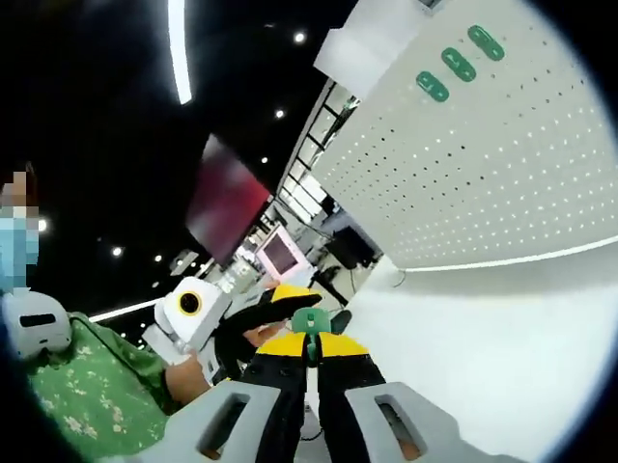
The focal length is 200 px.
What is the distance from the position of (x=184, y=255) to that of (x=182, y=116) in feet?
12.821

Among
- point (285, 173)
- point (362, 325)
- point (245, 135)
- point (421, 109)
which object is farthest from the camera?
point (285, 173)

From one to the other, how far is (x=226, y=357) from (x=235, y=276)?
234.67 inches

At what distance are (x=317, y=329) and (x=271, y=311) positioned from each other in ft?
0.242

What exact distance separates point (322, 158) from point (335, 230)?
2.514m

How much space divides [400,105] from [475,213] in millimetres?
203

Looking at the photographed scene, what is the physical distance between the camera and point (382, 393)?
1.95 inches

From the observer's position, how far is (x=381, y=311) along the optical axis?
18.93 inches

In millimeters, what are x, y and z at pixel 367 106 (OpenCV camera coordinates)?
(83, -200, 254)

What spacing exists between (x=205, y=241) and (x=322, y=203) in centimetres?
234.0

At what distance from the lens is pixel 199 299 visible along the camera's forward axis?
193 millimetres

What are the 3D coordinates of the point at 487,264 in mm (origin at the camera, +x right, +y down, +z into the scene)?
(341, 51, 288)

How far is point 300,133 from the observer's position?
445.3cm

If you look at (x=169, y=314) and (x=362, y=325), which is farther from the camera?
(x=362, y=325)

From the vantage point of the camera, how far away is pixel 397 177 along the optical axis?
325mm

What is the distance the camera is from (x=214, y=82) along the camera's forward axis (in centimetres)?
177.9

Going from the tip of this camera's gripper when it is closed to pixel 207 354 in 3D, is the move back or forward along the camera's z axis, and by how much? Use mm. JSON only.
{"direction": "forward", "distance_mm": 43}

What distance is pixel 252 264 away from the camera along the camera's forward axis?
5.780m

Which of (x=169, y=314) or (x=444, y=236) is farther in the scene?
(x=444, y=236)

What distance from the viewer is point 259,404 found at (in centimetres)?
4.6

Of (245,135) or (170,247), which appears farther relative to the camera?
(170,247)

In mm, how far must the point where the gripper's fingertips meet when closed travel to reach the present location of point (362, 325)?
421

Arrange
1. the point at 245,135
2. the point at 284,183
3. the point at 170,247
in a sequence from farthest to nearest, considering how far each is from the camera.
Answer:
the point at 284,183 > the point at 170,247 > the point at 245,135

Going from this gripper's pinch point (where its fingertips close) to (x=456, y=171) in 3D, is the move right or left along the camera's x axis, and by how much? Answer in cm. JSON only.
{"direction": "right", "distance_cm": 19.8}

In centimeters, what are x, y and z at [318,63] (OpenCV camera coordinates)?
(8.4, -249.6, 209.8)

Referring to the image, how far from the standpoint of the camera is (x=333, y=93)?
121.62 inches

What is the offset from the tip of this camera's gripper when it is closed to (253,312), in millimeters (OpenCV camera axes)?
(-71, 19, 64)
